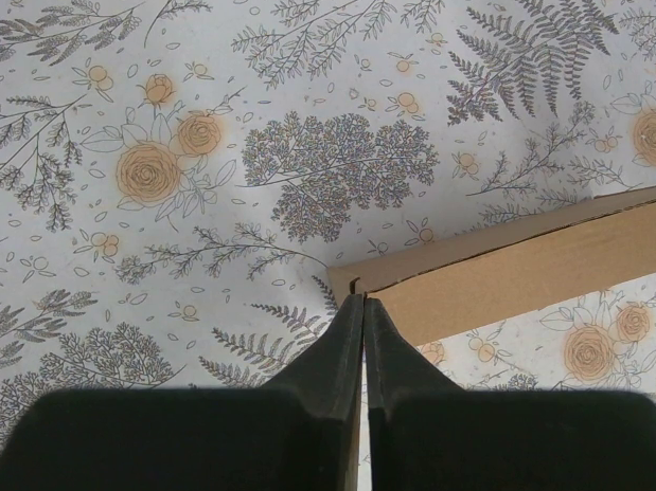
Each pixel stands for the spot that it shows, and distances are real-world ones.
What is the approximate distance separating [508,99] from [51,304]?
0.33 meters

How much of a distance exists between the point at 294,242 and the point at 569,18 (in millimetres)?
266

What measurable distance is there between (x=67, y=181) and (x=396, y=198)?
0.21m

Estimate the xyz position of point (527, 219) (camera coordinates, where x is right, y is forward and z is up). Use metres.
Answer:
(0.142, 0.311, 0.018)

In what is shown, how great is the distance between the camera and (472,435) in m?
0.03

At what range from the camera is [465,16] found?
0.32m

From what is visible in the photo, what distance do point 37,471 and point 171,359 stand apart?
283 millimetres

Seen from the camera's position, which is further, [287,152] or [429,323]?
[287,152]

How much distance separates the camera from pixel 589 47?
1.064 feet

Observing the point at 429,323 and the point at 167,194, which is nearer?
the point at 429,323

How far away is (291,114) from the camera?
1.022 ft

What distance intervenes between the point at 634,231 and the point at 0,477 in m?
0.21

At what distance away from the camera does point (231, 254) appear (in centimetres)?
30.4

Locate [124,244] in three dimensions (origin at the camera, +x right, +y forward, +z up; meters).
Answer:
(-0.128, 0.301, 0.000)

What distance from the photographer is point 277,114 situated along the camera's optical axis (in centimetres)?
31.1

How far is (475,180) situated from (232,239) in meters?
0.17

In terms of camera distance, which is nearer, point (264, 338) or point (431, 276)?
point (431, 276)

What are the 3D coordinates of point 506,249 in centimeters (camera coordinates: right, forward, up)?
(6.8, 16.9, -0.1)

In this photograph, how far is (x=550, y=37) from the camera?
12.74 inches

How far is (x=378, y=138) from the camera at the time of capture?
313 millimetres

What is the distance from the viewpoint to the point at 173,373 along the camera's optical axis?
29.7 cm
